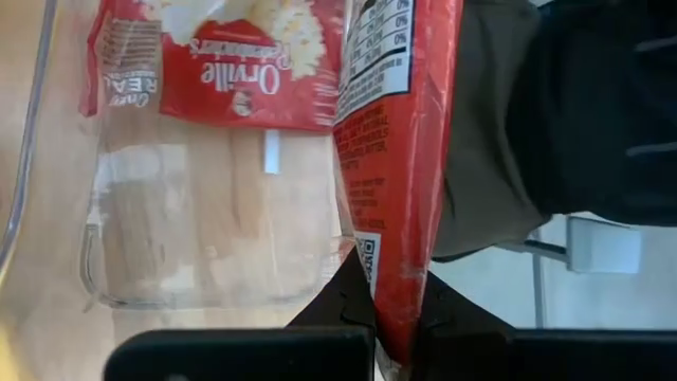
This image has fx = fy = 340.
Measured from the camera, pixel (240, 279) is 219 millimetres away.
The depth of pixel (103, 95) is 183 millimetres.
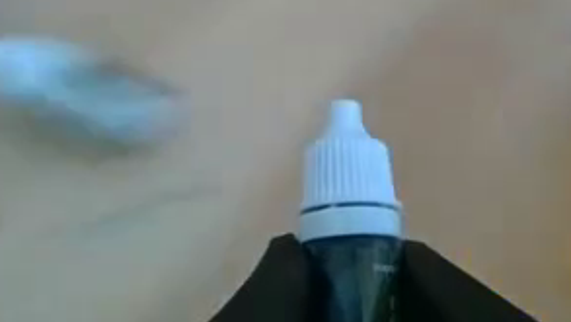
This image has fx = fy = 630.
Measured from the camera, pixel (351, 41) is 219 millimetres away.
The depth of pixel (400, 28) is 231 millimetres.
